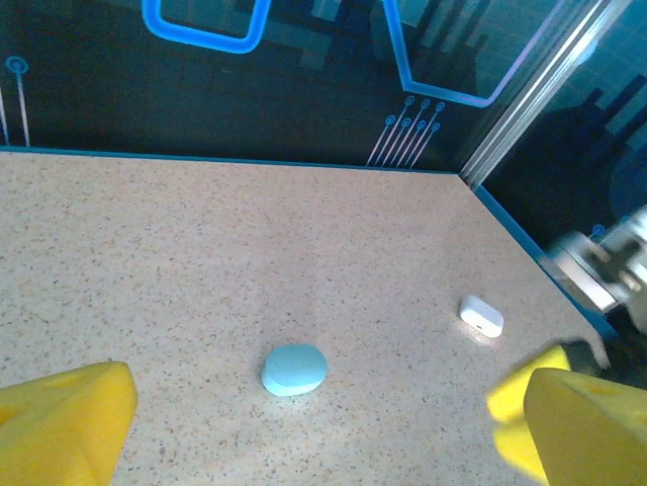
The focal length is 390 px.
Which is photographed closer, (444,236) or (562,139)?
(444,236)

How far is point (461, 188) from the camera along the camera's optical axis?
30.80 inches

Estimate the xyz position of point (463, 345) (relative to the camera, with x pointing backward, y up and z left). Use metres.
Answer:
(-0.482, -0.127, -0.172)

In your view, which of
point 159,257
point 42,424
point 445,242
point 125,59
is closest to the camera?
point 42,424

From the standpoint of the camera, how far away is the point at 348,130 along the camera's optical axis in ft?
2.103

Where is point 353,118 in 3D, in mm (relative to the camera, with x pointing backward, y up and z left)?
(-628, 197, -48)

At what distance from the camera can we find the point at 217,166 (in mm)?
540

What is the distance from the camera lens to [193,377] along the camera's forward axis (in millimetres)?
334

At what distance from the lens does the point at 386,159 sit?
735 mm

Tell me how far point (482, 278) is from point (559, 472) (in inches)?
21.75

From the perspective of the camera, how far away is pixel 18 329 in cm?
30.7

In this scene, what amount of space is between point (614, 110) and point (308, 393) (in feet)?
2.187

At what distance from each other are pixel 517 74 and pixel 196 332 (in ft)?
2.254

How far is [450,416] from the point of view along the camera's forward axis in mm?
402

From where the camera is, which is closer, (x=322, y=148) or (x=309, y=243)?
(x=309, y=243)

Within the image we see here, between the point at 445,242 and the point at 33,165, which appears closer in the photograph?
the point at 33,165

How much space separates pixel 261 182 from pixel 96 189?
0.205 m

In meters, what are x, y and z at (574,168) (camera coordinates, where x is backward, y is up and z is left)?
(-0.695, 0.131, -0.448)

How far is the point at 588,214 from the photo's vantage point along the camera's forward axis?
68.0cm

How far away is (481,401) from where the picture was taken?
43.1 cm

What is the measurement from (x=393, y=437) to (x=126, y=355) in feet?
0.813

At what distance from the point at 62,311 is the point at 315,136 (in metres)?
0.426

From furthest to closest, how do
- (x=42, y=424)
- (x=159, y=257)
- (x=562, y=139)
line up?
(x=562, y=139)
(x=159, y=257)
(x=42, y=424)
